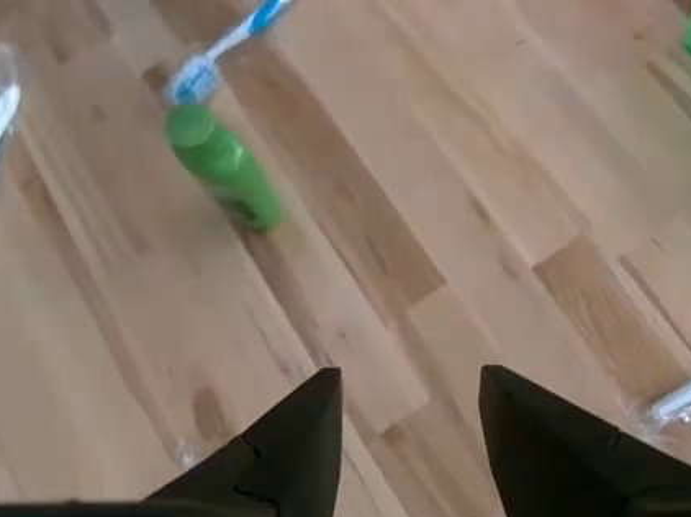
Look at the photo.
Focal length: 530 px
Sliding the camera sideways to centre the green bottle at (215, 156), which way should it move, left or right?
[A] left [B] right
A
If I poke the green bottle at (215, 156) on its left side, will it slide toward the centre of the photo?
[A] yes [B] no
A
